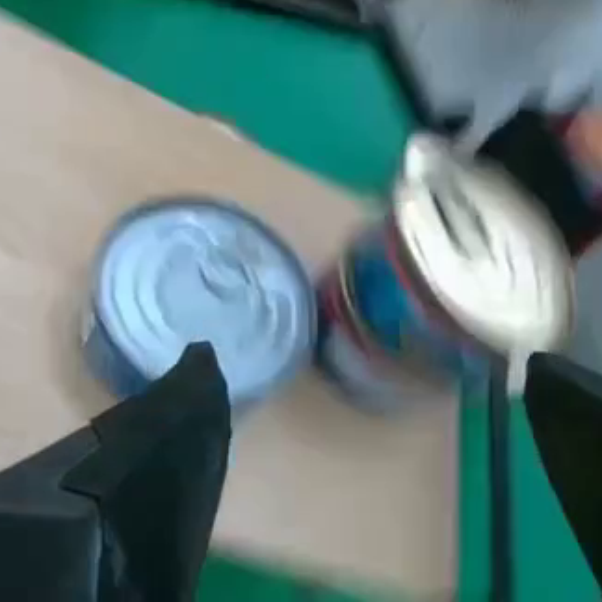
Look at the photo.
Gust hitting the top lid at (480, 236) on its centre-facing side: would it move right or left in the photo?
right
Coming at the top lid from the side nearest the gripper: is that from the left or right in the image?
left
